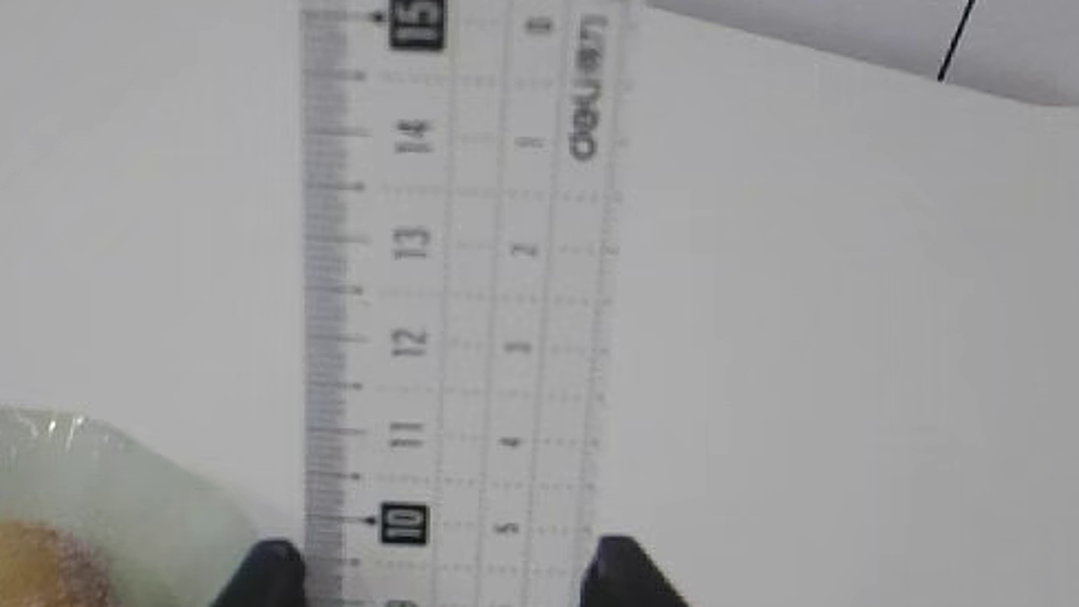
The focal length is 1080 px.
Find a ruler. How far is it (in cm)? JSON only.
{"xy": [466, 84], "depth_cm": 9.2}
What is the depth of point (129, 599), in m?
0.385
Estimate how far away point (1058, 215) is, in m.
0.643
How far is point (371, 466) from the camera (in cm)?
10.7
